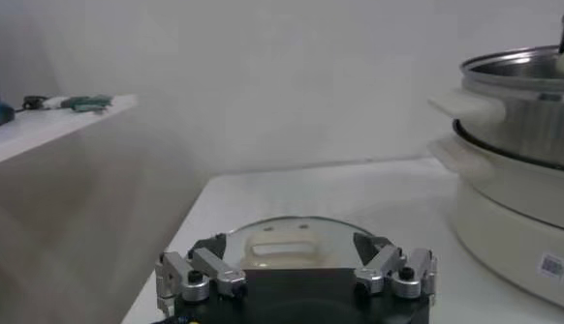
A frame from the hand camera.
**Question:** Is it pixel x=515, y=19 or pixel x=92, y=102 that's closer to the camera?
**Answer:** pixel x=92, y=102

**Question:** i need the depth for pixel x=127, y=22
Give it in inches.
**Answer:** 24.7 inches, roughly.

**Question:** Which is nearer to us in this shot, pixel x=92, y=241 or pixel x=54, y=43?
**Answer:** Pixel x=54, y=43, I think.

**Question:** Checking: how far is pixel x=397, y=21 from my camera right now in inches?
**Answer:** It's about 23.4 inches away.

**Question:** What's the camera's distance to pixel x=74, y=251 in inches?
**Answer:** Somewhere near 32.4 inches.

